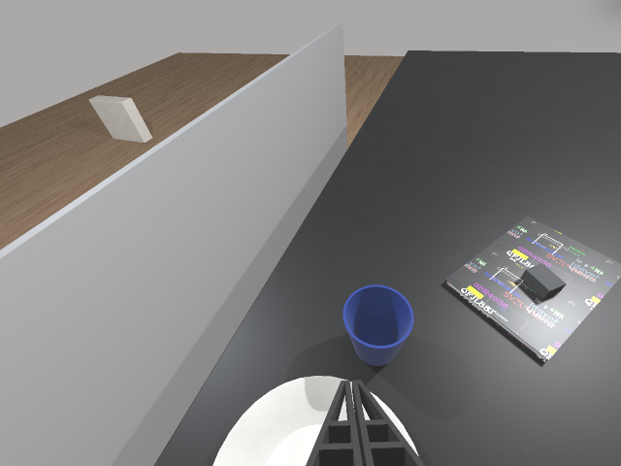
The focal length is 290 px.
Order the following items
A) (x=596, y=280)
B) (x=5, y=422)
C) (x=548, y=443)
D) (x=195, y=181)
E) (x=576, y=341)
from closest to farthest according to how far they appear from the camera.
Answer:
(x=548, y=443)
(x=576, y=341)
(x=596, y=280)
(x=5, y=422)
(x=195, y=181)

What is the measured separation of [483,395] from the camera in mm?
339

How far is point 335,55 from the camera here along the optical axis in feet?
4.63

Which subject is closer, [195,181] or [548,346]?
[548,346]

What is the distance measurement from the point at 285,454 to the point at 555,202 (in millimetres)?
638

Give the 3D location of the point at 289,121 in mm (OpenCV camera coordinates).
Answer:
(-74, -426, 1135)

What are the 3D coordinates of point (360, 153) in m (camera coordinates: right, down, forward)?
(0.135, -0.207, 0.761)

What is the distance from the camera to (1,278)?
460mm

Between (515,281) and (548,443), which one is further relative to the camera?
(515,281)

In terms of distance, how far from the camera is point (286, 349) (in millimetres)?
416

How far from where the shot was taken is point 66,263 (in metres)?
0.53

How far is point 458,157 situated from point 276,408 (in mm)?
662

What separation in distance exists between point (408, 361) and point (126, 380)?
644 millimetres

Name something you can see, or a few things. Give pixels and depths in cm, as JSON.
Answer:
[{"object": "block", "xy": [542, 281], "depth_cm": 40.0}, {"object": "cup", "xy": [377, 322], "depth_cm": 41.3}, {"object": "book", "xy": [519, 301], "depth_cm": 40.5}]

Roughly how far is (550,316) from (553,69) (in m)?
1.12

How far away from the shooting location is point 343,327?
1.401 ft

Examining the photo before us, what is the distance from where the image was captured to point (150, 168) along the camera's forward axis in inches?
25.25

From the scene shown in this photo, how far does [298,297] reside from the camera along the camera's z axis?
1.556 ft
